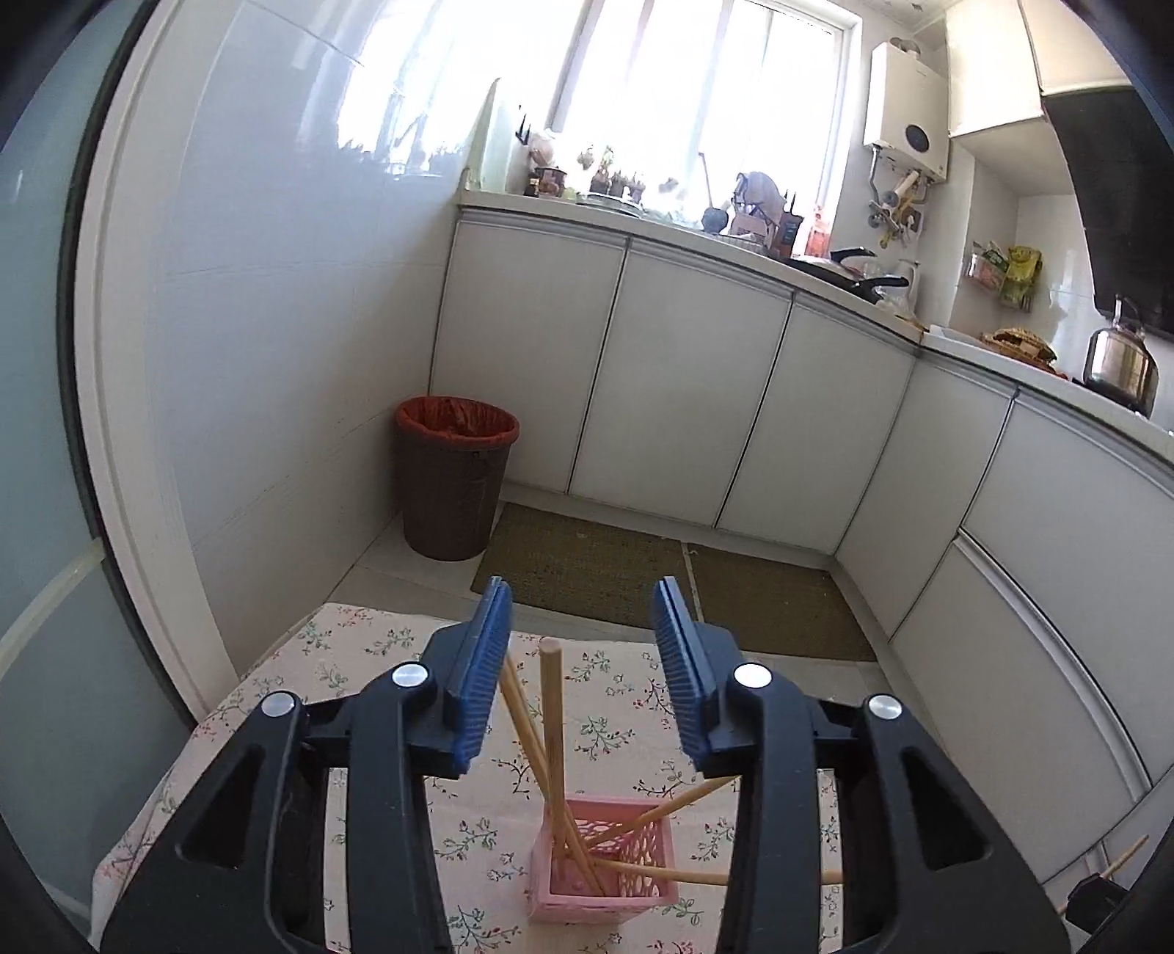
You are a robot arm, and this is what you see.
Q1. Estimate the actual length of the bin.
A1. roughly 37 centimetres

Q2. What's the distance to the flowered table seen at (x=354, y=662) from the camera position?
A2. roughly 37 centimetres

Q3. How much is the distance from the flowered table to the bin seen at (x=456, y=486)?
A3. roughly 52 centimetres

